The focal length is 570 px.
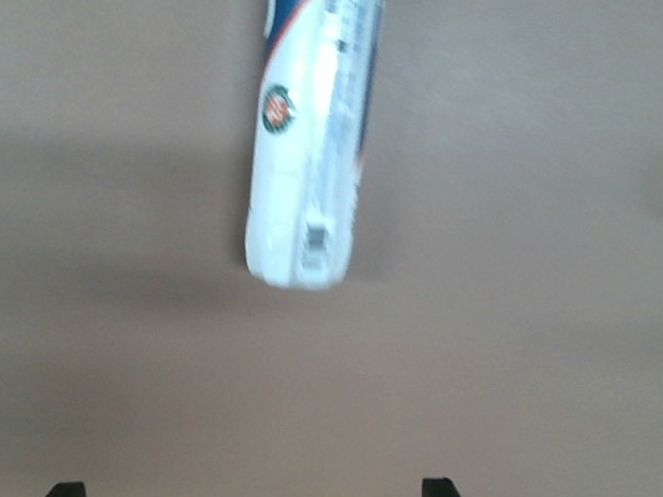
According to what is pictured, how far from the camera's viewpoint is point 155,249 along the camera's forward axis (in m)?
0.44

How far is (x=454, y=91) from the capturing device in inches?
16.71

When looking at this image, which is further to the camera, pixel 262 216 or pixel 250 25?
pixel 250 25

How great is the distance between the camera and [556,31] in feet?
1.37

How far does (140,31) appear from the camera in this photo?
1.331ft

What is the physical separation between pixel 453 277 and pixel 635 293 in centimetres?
14.6

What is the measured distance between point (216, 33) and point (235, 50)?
1.8 centimetres

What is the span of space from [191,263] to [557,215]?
0.939 feet

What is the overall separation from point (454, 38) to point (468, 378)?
0.27 meters

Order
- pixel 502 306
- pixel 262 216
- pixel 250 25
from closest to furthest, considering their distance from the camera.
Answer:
1. pixel 262 216
2. pixel 250 25
3. pixel 502 306

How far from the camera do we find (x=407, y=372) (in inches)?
18.71

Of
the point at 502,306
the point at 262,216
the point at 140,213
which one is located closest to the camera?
the point at 262,216

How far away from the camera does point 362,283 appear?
456mm

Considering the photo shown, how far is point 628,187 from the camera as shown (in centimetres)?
44.5

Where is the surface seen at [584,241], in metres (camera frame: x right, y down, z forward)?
(0.195, -0.004, 0.454)

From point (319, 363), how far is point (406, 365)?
0.07 metres

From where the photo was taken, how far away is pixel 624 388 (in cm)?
48.6

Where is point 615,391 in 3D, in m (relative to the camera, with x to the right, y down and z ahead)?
(0.238, 0.121, 0.486)

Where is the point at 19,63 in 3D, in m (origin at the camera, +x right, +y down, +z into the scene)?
(-0.228, -0.135, 0.407)

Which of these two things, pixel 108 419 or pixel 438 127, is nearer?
pixel 438 127

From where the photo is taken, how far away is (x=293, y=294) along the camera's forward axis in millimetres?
456

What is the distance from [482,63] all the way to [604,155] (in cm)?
11.5

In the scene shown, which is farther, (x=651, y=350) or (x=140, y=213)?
(x=651, y=350)
